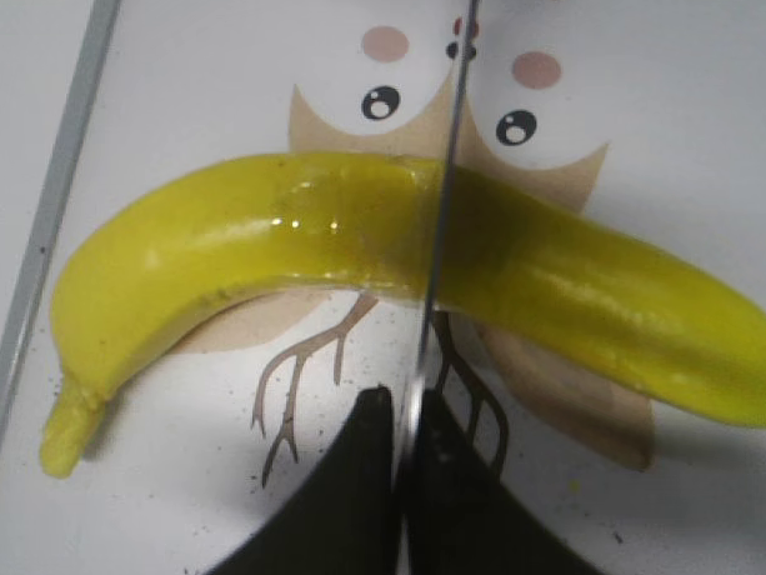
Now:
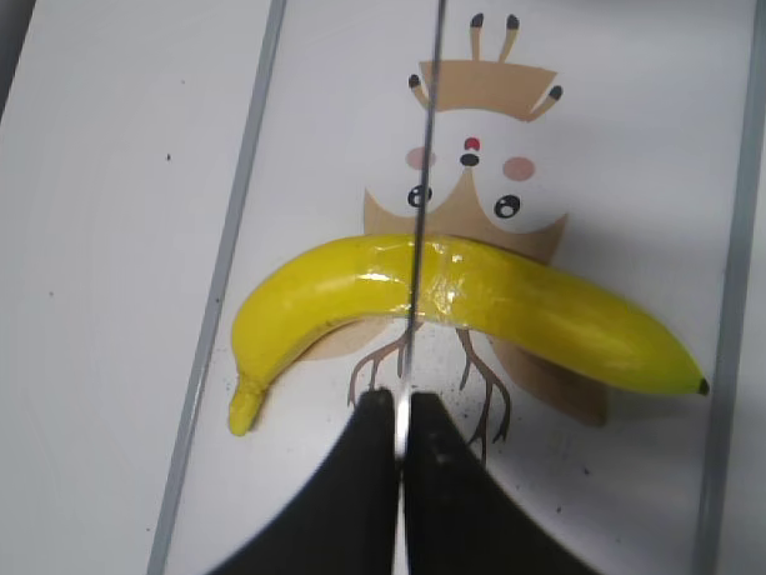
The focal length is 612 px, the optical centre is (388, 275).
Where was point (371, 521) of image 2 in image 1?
on the gripper
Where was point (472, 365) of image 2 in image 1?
[452, 370]
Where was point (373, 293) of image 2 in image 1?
[302, 245]
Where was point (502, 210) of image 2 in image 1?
[509, 133]
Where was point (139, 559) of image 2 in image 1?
out of view
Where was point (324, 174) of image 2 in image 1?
[229, 57]
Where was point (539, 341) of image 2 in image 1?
[577, 341]
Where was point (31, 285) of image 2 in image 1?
out of view
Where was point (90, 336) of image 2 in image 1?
out of view
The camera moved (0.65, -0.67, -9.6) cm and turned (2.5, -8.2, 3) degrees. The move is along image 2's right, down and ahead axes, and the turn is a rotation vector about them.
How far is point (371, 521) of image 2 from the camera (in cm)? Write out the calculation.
Match in image 1: it moves with the camera, so can't triangulate
Depth by eye ≈ 7.5 cm
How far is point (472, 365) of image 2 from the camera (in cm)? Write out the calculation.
Match in image 1: (452, 370)
Lens distortion: small
With the camera's turn undone = (452, 370) rotated by (-2.5, 8.2, -3) degrees = (549, 395)
Shift in x = 549 - 472 = 77 px
Pixels from centre = 549 - 388 = 161 px
Depth = (focal length · move right - pixels from centre · move ahead) / shift = (612 · 0.65 - 161 · (-9.6)) / 77 = (397.8 - (-1545.6)) / 77 = 1943.4 / 77 = 25.2 cm
